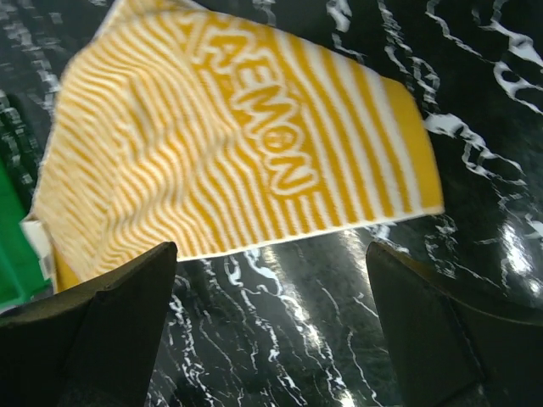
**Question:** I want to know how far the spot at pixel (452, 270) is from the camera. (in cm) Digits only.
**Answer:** 26.6

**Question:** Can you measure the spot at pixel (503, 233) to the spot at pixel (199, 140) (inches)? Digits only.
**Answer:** 11.2

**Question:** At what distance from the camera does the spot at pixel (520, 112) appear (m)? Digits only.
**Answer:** 0.217

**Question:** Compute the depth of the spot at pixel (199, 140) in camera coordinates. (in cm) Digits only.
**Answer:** 35.1

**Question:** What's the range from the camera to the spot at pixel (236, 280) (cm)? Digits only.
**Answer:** 38.6

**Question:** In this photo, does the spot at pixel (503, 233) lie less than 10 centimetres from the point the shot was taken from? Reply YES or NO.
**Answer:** NO

